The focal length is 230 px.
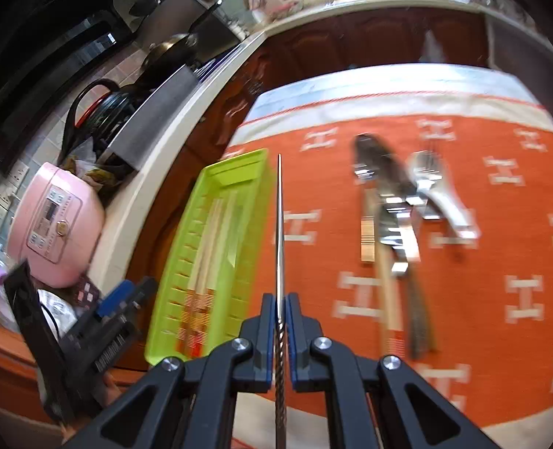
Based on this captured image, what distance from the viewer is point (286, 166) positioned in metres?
0.320

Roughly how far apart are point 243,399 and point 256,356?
0.176 m

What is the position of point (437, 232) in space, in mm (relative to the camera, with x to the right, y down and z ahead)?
(156, 5, 177)

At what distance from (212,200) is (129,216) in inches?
5.93

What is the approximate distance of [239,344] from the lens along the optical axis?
0.075 m

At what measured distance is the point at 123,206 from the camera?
13.63 inches

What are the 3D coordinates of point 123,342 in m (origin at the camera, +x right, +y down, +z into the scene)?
(-0.118, 0.087, 0.124)

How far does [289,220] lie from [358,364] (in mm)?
211

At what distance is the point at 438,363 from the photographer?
0.400 feet

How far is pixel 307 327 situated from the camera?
89 mm

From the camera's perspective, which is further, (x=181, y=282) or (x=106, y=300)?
(x=181, y=282)

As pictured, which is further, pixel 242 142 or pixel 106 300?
pixel 242 142

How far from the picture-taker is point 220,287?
0.883 feet

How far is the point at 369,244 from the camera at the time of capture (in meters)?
0.205

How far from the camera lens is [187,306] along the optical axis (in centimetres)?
27.5

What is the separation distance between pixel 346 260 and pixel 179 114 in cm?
50.5

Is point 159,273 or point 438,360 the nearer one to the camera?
point 438,360

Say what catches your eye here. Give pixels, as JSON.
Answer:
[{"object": "slim steel chopstick", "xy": [278, 223]}]
